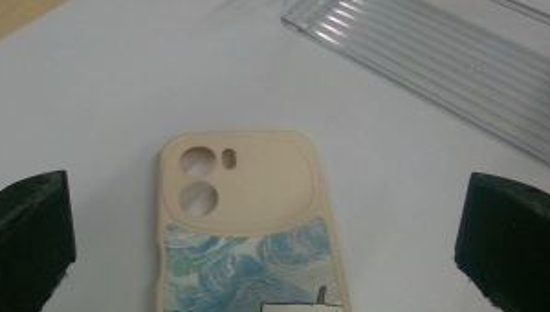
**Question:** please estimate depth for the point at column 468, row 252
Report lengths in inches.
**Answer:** The camera is 3.2 inches from the point at column 468, row 252.

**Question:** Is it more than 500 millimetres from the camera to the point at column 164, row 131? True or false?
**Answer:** False.

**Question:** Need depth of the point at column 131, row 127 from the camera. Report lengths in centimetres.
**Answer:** Approximately 21.9 centimetres.

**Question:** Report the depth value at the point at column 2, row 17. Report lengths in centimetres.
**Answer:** Estimated at 27.5 centimetres.

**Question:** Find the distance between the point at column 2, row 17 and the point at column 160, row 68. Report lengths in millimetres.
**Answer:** Straight line: 142 millimetres.

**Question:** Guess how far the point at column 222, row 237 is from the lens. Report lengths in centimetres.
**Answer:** I'd say 18.1 centimetres.

